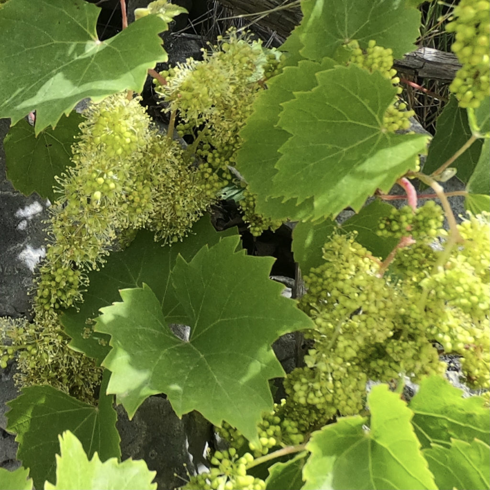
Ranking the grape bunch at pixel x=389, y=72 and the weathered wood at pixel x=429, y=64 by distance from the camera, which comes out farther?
the weathered wood
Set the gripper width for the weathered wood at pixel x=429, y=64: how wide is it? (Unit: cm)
2.5 cm
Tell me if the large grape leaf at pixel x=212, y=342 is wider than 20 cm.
no
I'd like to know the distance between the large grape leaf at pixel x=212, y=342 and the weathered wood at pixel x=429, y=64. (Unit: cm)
30.0 cm
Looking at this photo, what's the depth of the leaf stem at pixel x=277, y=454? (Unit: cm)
41.4 cm
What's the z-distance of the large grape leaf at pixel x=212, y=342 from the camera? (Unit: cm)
45.3 cm
